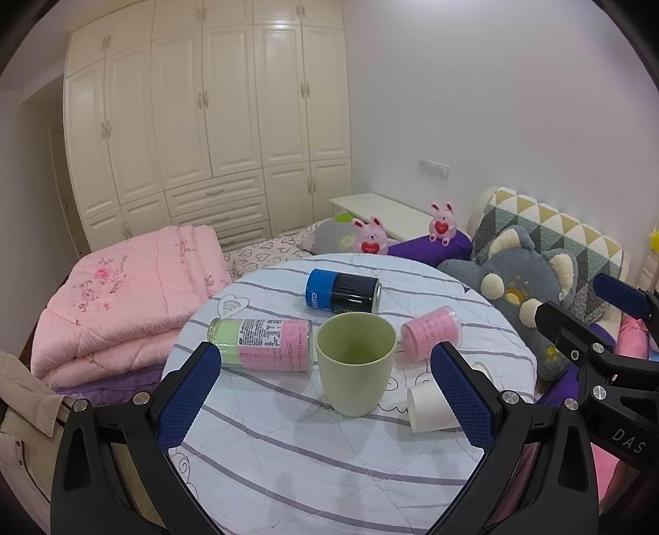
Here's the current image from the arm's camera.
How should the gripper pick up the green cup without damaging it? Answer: Close the jaws gently around its sides and lift it straight up, without squeezing hard.
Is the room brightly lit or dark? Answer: Fairly bright, with soft light
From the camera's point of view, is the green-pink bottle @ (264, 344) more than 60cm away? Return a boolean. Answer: False
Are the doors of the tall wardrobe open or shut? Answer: The wardrobe doors are all shut.
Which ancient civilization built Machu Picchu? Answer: Machu Picchu was built by the Inca in the 15th century.
